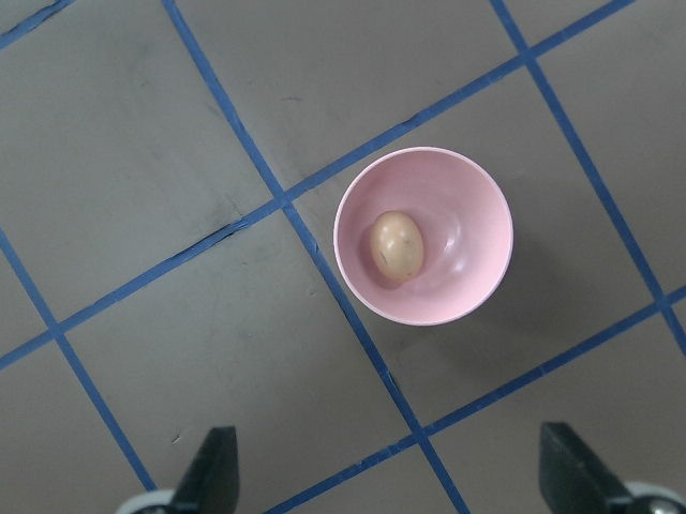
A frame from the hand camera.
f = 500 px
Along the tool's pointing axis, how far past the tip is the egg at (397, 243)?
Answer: Roughly 23.6 cm.
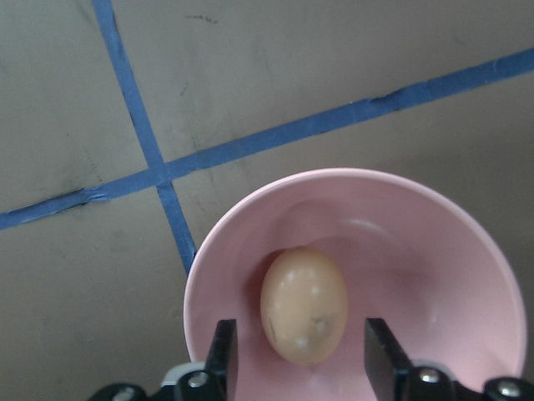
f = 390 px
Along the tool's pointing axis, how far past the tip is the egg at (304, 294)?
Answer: Roughly 1.8 cm.
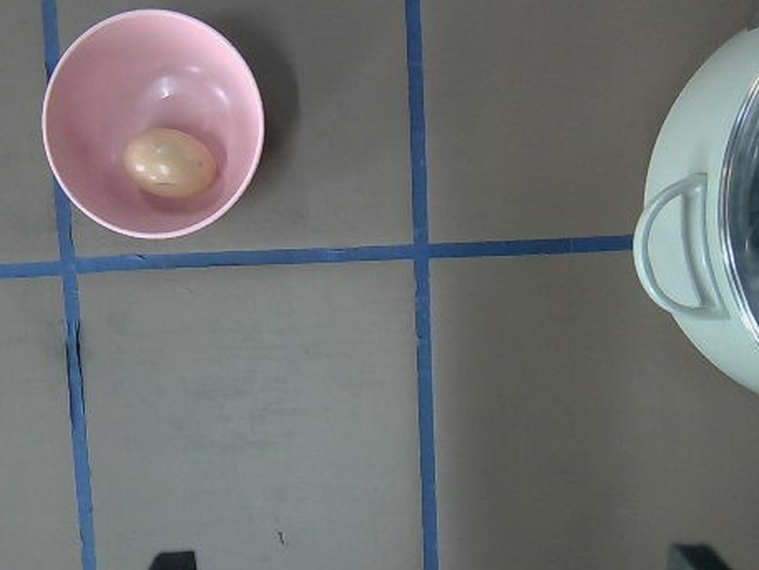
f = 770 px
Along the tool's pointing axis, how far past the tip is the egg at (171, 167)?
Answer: Roughly 32.6 cm.
